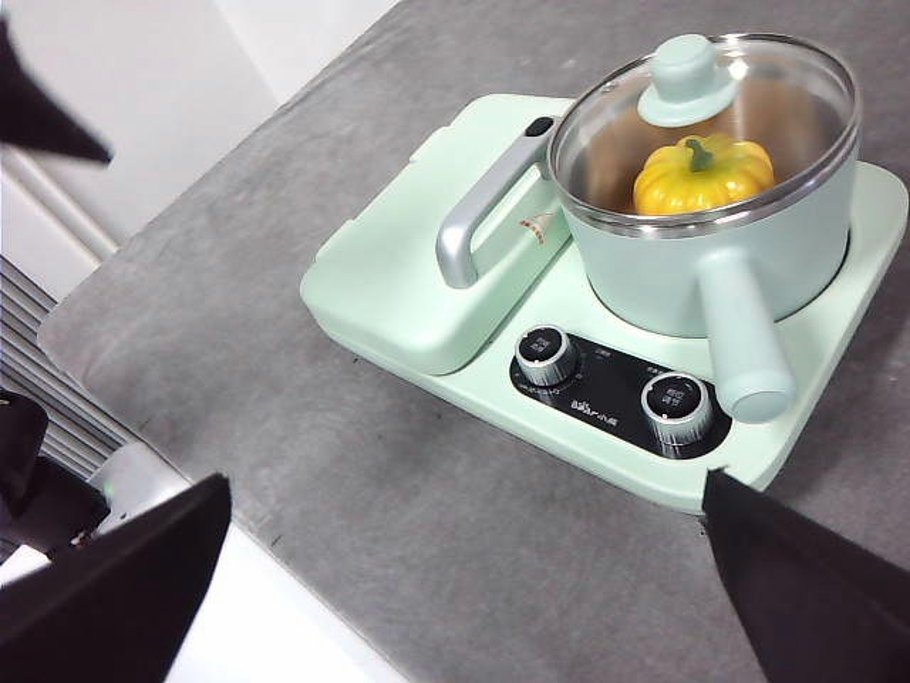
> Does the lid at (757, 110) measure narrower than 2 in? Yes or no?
No
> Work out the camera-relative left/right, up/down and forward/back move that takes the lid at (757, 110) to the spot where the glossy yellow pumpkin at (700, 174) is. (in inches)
Left 1.3 in, down 1.4 in, forward 0.0 in
